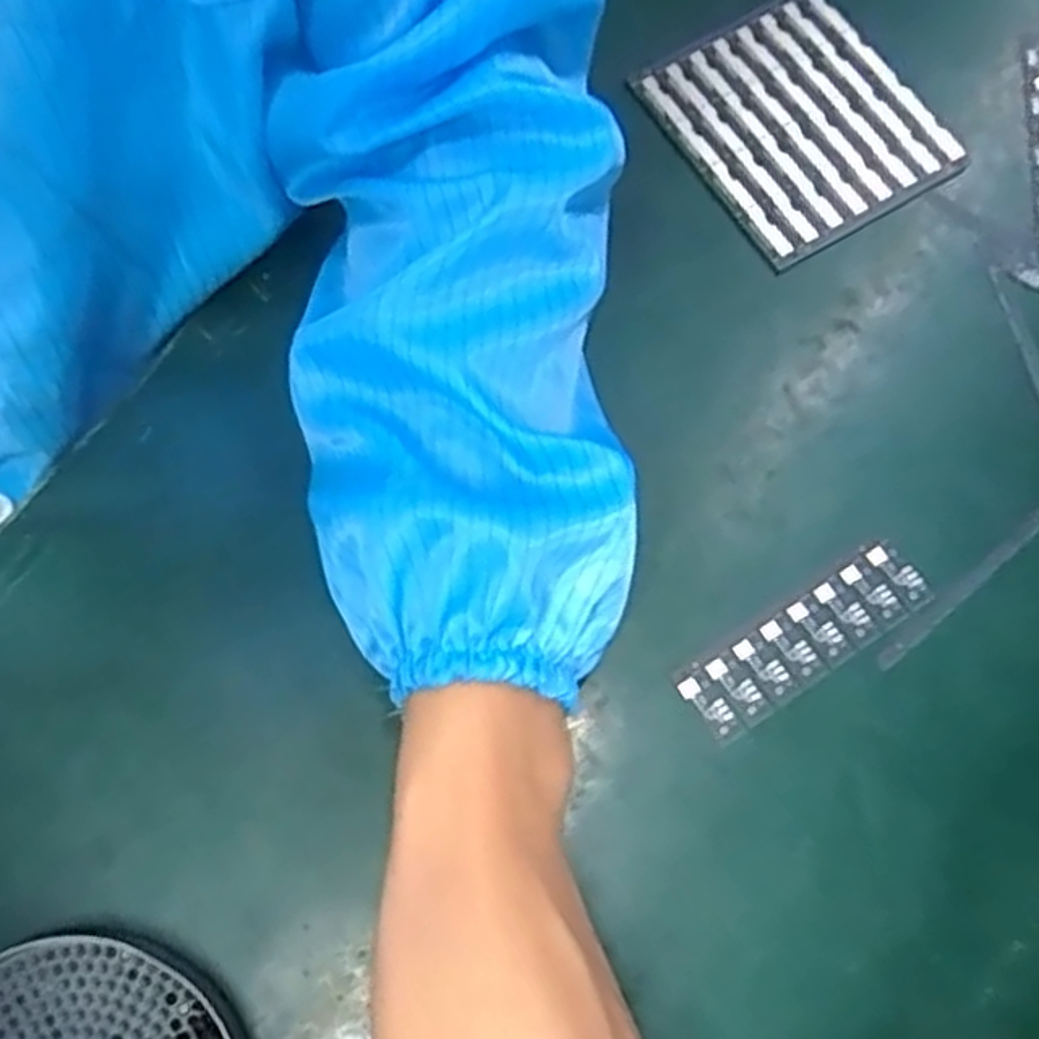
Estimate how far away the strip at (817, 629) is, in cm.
35.4
